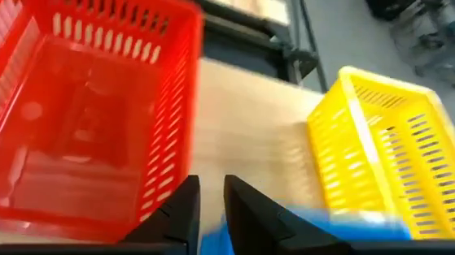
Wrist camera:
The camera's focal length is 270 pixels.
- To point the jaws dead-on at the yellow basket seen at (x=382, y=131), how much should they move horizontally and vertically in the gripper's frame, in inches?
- 7.2 inches right / 0.9 inches down.
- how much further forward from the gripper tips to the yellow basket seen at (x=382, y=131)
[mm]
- 161 millimetres.
